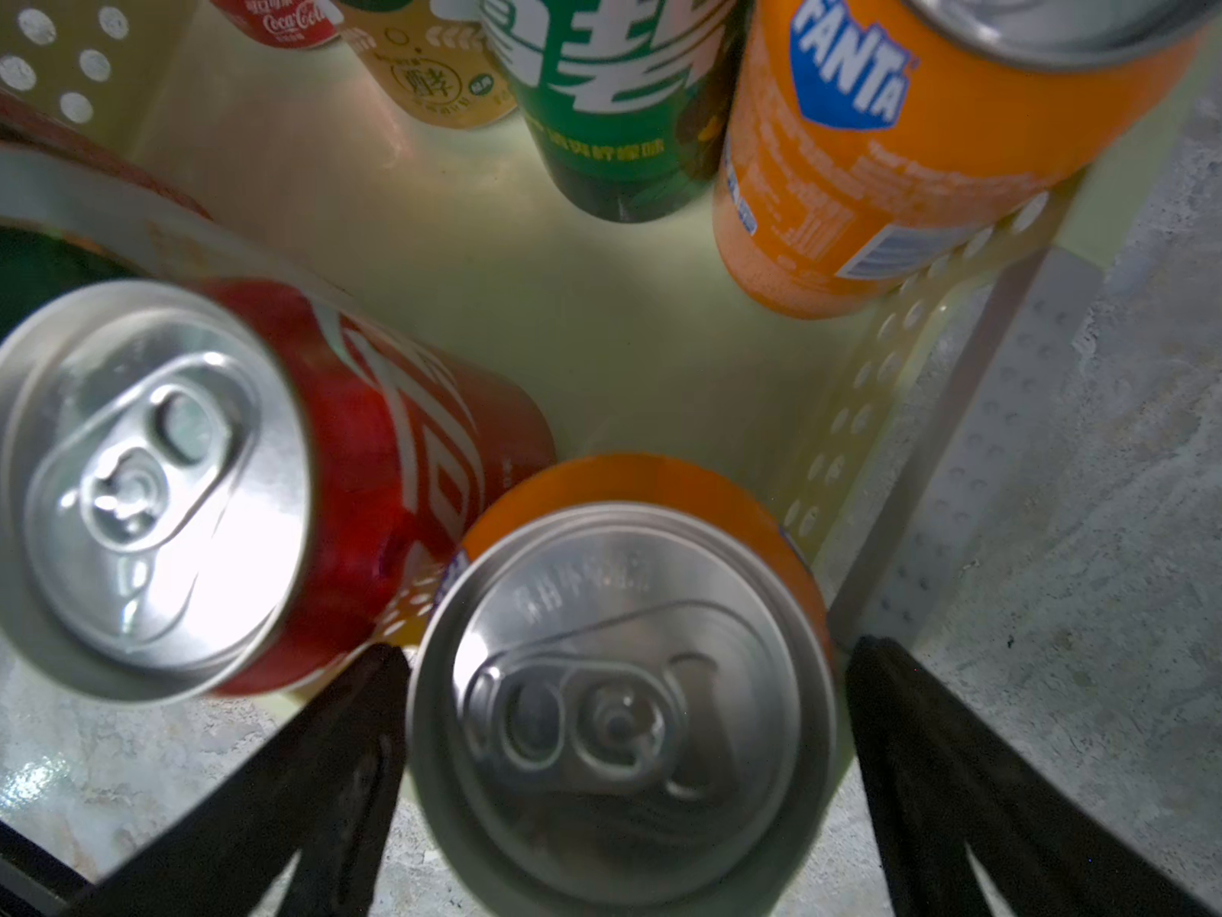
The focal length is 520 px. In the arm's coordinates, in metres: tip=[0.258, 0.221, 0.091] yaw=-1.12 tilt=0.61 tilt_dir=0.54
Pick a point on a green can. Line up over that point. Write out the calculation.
Green can: pixel (621, 71)
Going straight down, the gripper lands at: (636, 648)
Error right in the picture ≈ -0.001 m
Error up in the picture ≈ 0.128 m
Picture right, in the arm's axes = (cos(yaw), sin(yaw)) = (cos(-1.12), sin(-1.12)) = (0.436, -0.900)
Picture up, in the arm's axes = (-sin(yaw), cos(yaw)) = (0.900, 0.436)
Move = error right * picture right + error up * picture up = -0.001 * (0.436, -0.900) + 0.128 * (0.900, 0.436) = (0.115, 0.057) m
Goal = tip + move = (0.258, 0.221) + (0.115, 0.057) = (0.373, 0.278) m
Length of the move = sqrt(0.115^2 + 0.057^2) = 0.128 m
Already lined up (within 0.02 m)? 0.128 >= 0.02, so no
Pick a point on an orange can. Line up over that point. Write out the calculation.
Orange can: pixel (911, 116)
Going straight down, the gripper lands at: (636, 648)
Error right in the picture ≈ 0.046 m
Error up in the picture ≈ 0.097 m
Picture right, in the arm's axes = (cos(yaw), sin(yaw)) = (cos(-1.12), sin(-1.12)) = (0.436, -0.900)
Picture up, in the arm's axes = (-sin(yaw), cos(yaw)) = (0.900, 0.436)
Move = error right * picture right + error up * picture up = 0.046 * (0.436, -0.900) + 0.097 * (0.900, 0.436) = (0.107, 0.001) m
Goal = tip + move = (0.258, 0.221) + (0.107, 0.001) = (0.365, 0.222) m
Length of the move = sqrt(0.107^2 + 0.001^2) = 0.107 m
Already lined up (within 0.02 m)? 0.107 >= 0.02, so no
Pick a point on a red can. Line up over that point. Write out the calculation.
Red can: pixel (224, 460)
Going straight down, the gripper lands at: (636, 648)
Error right in the picture ≈ -0.056 m
Error up in the picture ≈ 0.046 m
Picture right, in the arm's axes = (cos(yaw), sin(yaw)) = (cos(-1.12), sin(-1.12)) = (0.436, -0.900)
Picture up, in the arm's axes = (-sin(yaw), cos(yaw)) = (0.900, 0.436)
Move = error right * picture right + error up * picture up = -0.056 * (0.436, -0.900) + 0.046 * (0.900, 0.436) = (0.017, 0.070) m
Goal = tip + move = (0.258, 0.221) + (0.017, 0.070) = (0.275, 0.291) m
Length of the move = sqrt(0.017^2 + 0.070^2) = 0.072 m
Already lined up (within 0.02 m)? 0.072 >= 0.02, so no
